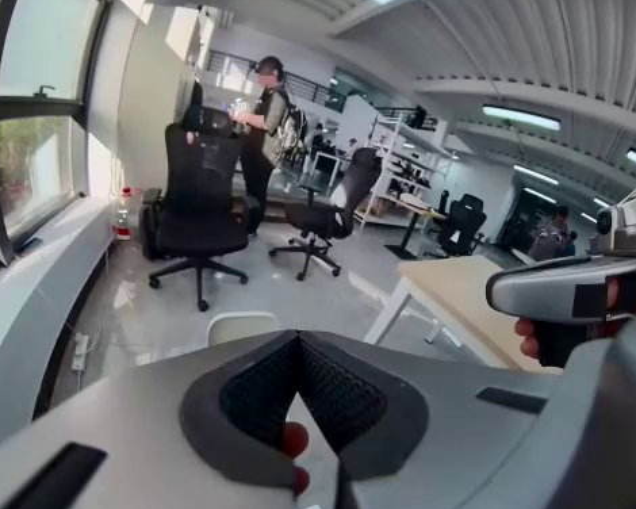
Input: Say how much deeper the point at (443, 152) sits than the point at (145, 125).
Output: It's 2.68 metres deeper.
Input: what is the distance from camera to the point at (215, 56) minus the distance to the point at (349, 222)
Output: 2.33 metres, approximately.
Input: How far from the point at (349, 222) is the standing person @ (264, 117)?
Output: Roughly 1.11 metres in a straight line.
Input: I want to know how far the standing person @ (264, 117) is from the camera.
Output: Estimated at 1.35 metres.
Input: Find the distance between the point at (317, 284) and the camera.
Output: Somewhere near 1.72 metres.
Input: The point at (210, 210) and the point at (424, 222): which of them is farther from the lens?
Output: That's the point at (424, 222).
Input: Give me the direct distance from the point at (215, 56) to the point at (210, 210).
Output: approx 6.75 metres
